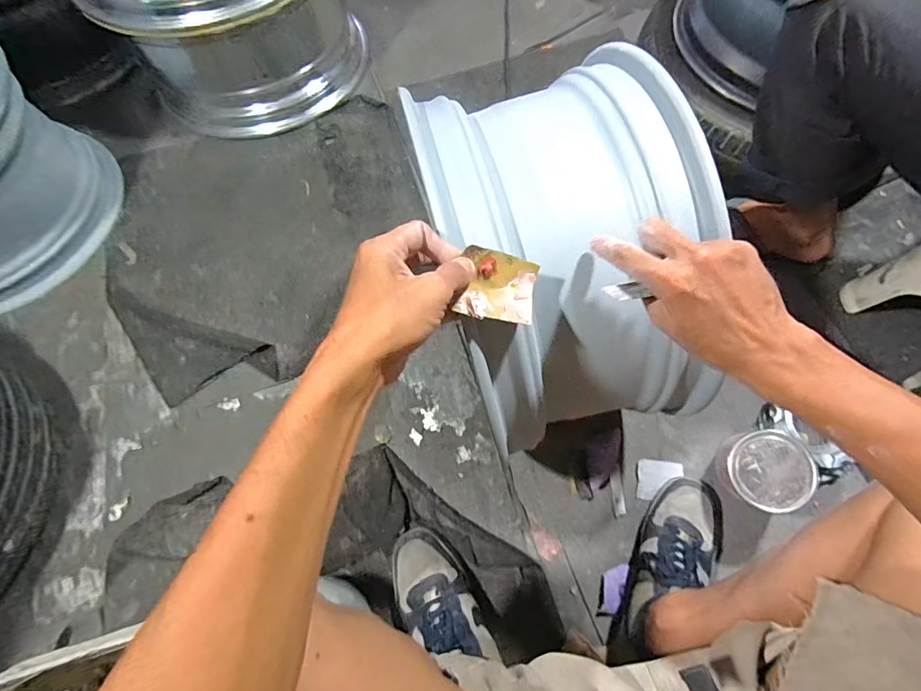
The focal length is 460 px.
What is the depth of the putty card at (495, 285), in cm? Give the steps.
Endpoints: (453, 303), (532, 320)
Actual size: about 6.4 cm
Size in pixels = sqrt((532 - 453)^2 + (320 - 303)^2) = 81 px
Depth = focal length * actual size / size in pixels = 460 * 6.4 / 81 = 36.3 cm
